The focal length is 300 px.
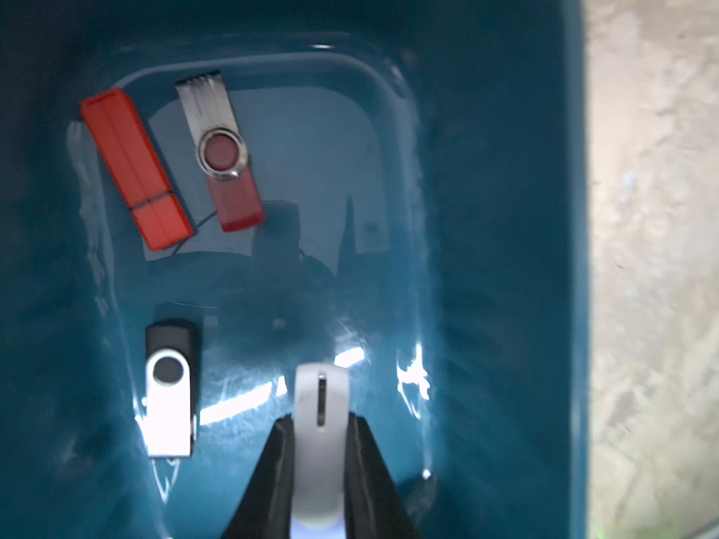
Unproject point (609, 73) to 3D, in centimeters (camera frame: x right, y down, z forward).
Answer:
(11.2, -8.3, 14.9)

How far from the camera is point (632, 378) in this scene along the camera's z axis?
0.590ft

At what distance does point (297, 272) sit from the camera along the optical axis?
123mm

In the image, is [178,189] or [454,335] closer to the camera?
[178,189]

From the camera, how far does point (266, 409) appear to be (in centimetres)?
12.8

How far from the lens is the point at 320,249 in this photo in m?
0.12

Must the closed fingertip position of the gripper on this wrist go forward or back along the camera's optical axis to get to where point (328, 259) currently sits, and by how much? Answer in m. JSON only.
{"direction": "forward", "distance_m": 0.030}

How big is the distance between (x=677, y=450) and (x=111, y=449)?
291 mm

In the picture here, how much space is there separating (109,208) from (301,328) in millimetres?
85

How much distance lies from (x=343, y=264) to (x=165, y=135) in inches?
3.21

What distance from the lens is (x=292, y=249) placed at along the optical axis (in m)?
0.12

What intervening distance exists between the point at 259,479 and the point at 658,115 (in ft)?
0.71

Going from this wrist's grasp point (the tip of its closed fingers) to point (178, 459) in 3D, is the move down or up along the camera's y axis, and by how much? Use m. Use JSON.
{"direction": "down", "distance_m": 0.028}

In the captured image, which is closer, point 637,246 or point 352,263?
point 352,263

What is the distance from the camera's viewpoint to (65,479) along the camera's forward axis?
0.09 metres

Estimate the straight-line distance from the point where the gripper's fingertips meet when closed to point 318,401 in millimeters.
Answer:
23

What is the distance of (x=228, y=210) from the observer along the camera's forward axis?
11.0 cm

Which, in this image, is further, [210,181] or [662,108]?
[662,108]

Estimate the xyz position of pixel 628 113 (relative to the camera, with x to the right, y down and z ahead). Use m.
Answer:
(0.124, -0.068, 0.155)

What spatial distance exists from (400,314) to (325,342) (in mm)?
36

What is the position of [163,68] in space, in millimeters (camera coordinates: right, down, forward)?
(-71, -68, 100)

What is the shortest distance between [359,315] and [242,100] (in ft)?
0.30

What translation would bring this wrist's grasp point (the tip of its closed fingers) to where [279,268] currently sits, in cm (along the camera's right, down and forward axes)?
(-2.2, -4.9, 2.6)

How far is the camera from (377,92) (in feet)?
0.39

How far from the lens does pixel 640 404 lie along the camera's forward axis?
0.18 metres
